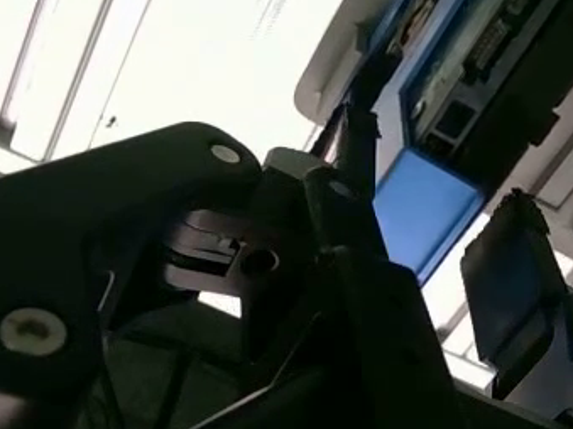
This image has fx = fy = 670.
1. How far off is the point at (174, 66) from whoever took this picture?
12.1 inches
2. how far between the point at (296, 399) and the point at (512, 144)
3.4 inches
3. Is the point at (357, 130) further away from the camera than the point at (124, 385)? Return a boolean.
false
